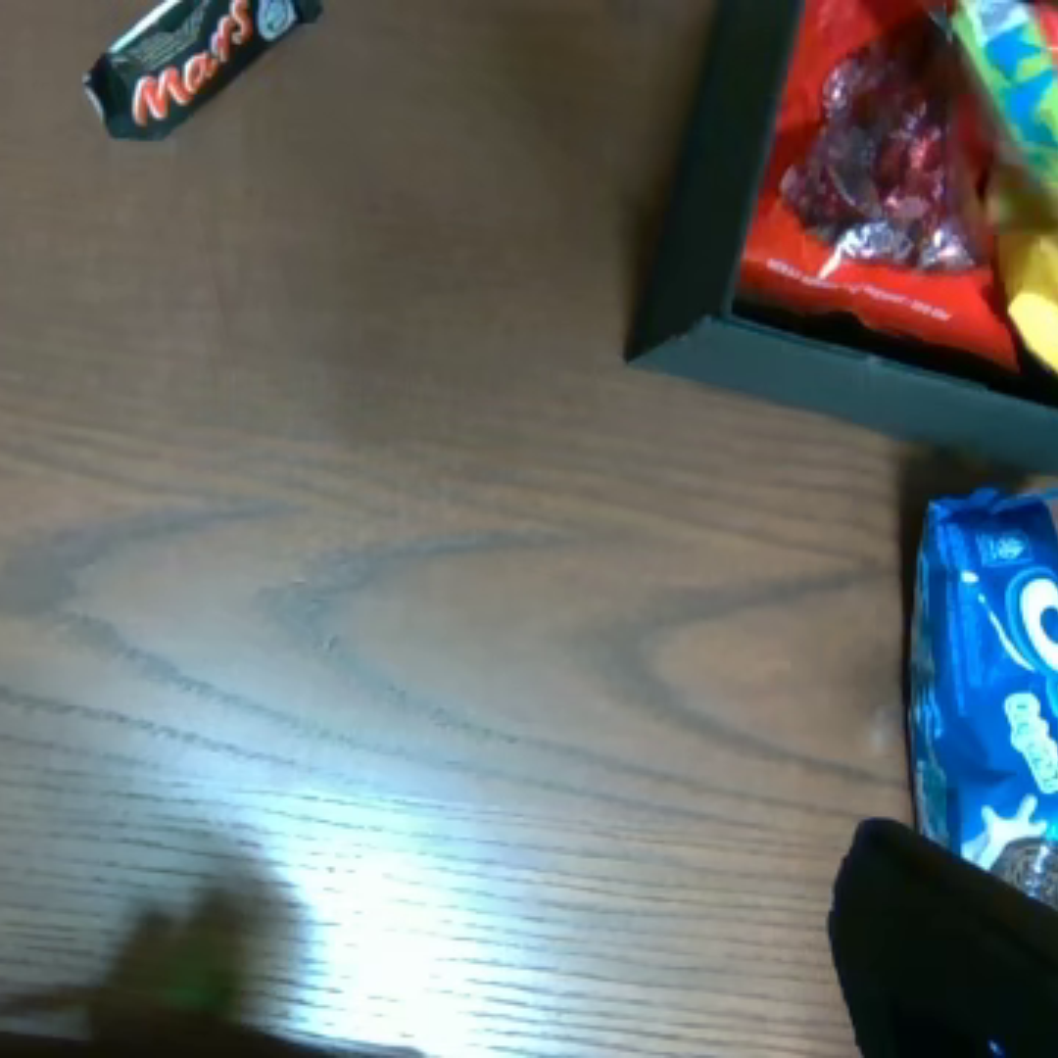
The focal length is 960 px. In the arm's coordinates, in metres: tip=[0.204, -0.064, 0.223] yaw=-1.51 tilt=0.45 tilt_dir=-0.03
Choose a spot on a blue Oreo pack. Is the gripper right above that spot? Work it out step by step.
Blue Oreo pack: pixel (991, 665)
Going straight down, the gripper lands at: (353, 624)
Error right in the image ≈ 0.201 m
Error up in the image ≈ -0.008 m
Image right, in the arm's axes = (cos(yaw), sin(yaw)) = (cos(-1.51), sin(-1.51)) = (0.061, -0.998)
Image up, in the arm's axes = (-sin(yaw), cos(yaw)) = (0.998, 0.061)
Move = error right * image right + error up * image up = 0.201 * (0.061, -0.998) + (-0.008) * (0.998, 0.061) = (0.004, -0.201) m
Goal = tip + move = (0.204, -0.064) + (0.004, -0.201) = (0.208, -0.265) m
Distance to move = sqrt(0.004^2 + (-0.201)^2) = 0.201 m
Lined up (within 0.02 m)? 0.201 >= 0.02, so no
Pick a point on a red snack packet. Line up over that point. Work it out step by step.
Red snack packet: pixel (868, 236)
Going straight down, the gripper lands at: (353, 624)
Error right in the image ≈ 0.155 m
Error up in the image ≈ 0.124 m
Image right, in the arm's axes = (cos(yaw), sin(yaw)) = (cos(-1.51), sin(-1.51)) = (0.061, -0.998)
Image up, in the arm's axes = (-sin(yaw), cos(yaw)) = (0.998, 0.061)
Move = error right * image right + error up * image up = 0.155 * (0.061, -0.998) + 0.124 * (0.998, 0.061) = (0.133, -0.147) m
Goal = tip + move = (0.204, -0.064) + (0.133, -0.147) = (0.337, -0.211) m
Distance to move = sqrt(0.133^2 + (-0.147)^2) = 0.198 m
Already lined up (within 0.02 m)? 0.198 >= 0.02, so no
